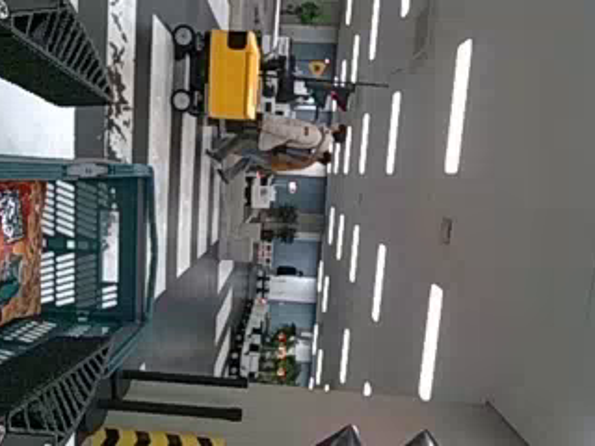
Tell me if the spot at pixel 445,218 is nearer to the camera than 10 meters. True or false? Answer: True
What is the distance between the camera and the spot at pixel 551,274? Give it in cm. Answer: ~257.7 centimeters
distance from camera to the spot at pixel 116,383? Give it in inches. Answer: ~100.1 inches
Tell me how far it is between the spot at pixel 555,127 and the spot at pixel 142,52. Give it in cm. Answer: ~273.9 centimeters
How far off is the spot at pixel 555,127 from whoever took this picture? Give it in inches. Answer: ~104.2 inches
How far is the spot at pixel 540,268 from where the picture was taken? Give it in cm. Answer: ~268.4 centimeters
